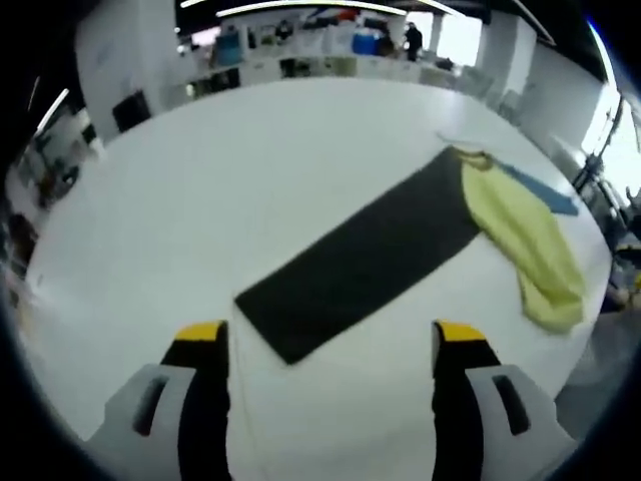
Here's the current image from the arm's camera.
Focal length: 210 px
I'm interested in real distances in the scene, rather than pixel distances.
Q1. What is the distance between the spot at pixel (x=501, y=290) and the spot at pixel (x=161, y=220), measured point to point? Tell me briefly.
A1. Straight line: 499 millimetres.

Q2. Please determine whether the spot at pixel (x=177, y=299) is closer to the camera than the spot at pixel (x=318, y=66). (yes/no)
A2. Yes.

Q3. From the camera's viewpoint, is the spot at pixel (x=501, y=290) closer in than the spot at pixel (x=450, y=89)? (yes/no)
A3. Yes.

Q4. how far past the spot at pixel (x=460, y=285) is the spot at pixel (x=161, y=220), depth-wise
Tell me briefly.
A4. 45 millimetres.

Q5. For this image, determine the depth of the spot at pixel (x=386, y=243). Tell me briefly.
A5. Maybe 242 millimetres.

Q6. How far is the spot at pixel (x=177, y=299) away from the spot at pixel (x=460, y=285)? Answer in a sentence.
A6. The distance is about 329 millimetres.

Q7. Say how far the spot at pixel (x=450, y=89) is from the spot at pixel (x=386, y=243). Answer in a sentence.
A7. I get 2744 millimetres.

